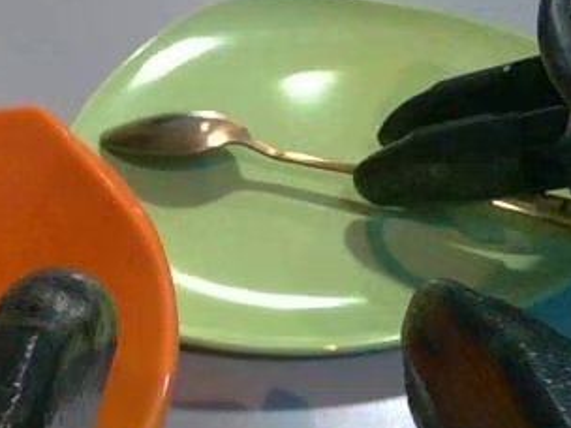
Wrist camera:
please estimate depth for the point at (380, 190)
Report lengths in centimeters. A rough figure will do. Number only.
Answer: 26
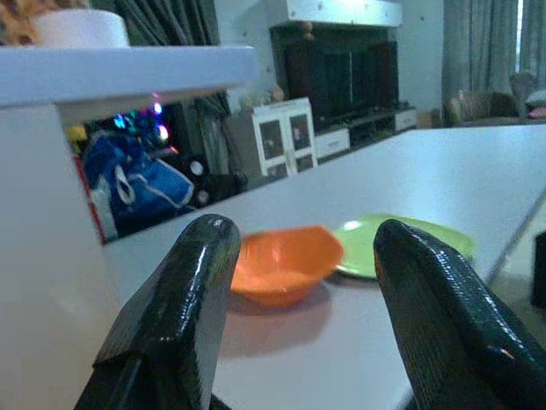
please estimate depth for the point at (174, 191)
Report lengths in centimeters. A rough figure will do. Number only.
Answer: 98
